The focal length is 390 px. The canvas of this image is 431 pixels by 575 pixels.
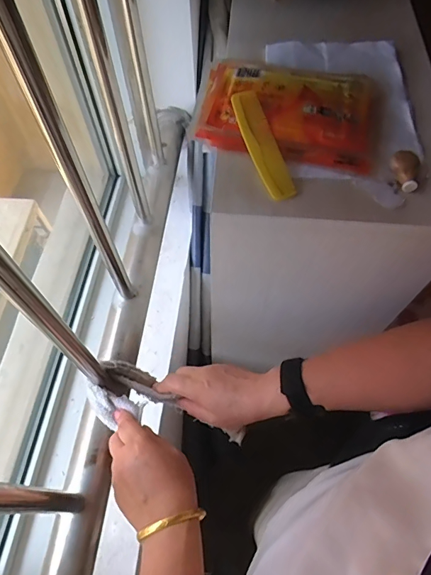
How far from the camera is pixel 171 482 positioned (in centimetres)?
35.6

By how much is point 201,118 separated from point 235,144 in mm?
46

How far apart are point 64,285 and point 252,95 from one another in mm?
438

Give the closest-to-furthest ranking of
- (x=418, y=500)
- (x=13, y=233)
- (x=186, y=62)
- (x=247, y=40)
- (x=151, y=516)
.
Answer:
(x=418, y=500)
(x=151, y=516)
(x=247, y=40)
(x=186, y=62)
(x=13, y=233)

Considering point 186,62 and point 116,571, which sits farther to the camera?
point 186,62

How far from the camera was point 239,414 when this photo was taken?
42.7 centimetres

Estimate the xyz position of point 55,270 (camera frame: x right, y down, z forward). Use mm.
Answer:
(-279, -30, 689)

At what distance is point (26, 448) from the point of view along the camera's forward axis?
512 mm

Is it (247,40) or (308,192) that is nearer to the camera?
(308,192)

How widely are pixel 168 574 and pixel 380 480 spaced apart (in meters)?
0.184

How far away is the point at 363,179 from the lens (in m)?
0.368

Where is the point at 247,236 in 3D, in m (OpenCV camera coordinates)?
(0.031, -0.049, 0.379)

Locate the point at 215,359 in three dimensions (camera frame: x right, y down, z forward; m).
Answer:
(-0.001, 0.124, 0.679)

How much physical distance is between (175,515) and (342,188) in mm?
326

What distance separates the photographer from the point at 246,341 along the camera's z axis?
0.606 m

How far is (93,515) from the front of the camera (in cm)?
41.0

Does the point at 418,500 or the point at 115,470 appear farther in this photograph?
the point at 115,470

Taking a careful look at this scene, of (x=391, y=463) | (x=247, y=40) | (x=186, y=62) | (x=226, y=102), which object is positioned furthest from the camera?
(x=186, y=62)

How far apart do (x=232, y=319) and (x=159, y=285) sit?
0.200 meters

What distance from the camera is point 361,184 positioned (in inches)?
14.43

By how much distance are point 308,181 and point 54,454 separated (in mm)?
471

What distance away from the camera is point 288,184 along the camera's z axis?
35.7 centimetres

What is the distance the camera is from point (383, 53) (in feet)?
1.470
